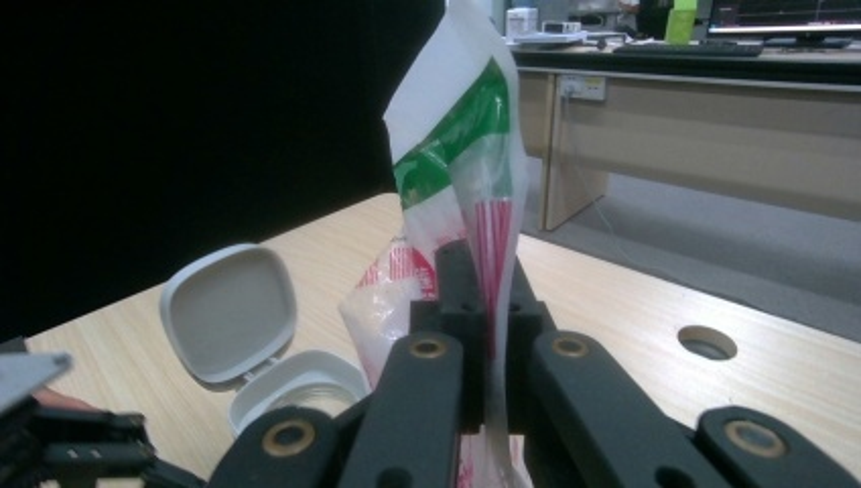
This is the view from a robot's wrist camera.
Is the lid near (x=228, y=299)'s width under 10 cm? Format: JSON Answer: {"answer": true}
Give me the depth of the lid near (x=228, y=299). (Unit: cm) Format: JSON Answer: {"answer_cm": 25.6}
